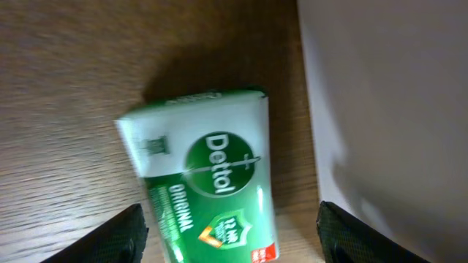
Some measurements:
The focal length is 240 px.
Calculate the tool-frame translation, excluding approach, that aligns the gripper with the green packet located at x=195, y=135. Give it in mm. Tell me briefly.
It's 14 millimetres to the left and 33 millimetres up.
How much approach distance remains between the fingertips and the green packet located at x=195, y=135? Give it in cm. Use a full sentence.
The remaining forward travel before the fingers are even with the green packet located at x=195, y=135 is 0.7 centimetres.
